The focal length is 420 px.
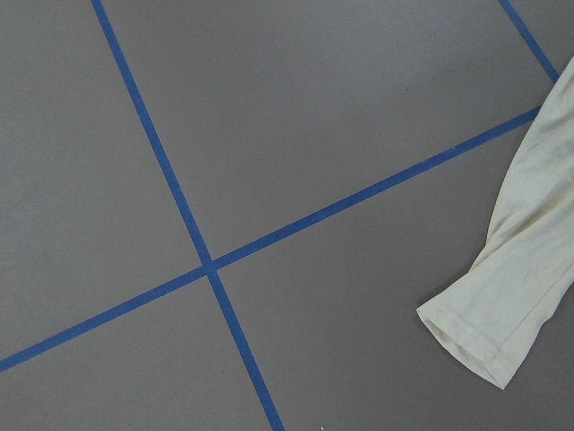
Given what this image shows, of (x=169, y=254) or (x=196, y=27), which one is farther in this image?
(x=196, y=27)

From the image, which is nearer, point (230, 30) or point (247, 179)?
point (247, 179)

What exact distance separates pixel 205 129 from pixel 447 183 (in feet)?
0.804

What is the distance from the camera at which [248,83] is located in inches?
17.04

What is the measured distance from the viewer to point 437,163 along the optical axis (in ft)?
1.343

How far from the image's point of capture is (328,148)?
1.364 feet

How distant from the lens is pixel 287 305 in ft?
1.264

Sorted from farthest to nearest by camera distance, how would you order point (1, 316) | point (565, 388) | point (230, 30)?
point (230, 30), point (1, 316), point (565, 388)

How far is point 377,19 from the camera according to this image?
1.458 ft

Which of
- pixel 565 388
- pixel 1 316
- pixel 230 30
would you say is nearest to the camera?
pixel 565 388

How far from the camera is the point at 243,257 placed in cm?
39.6

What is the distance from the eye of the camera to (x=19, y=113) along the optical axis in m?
0.433

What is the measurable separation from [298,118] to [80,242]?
246 millimetres

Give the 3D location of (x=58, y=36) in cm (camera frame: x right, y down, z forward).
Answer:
(-24.9, -19.7, 45.1)

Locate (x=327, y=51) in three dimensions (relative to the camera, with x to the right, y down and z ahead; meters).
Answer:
(0.042, -0.174, 0.438)

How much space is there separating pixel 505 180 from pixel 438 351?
17.4 cm

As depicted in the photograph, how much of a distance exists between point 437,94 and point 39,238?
1.376 feet

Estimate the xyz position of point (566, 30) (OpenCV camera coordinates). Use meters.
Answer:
(0.294, -0.197, 0.436)

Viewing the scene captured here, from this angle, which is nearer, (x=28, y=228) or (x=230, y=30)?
(x=28, y=228)

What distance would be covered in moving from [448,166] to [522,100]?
10.6cm

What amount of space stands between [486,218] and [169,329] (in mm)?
315

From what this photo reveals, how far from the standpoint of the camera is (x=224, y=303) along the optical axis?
1.271 ft

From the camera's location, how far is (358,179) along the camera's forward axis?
1.340 feet
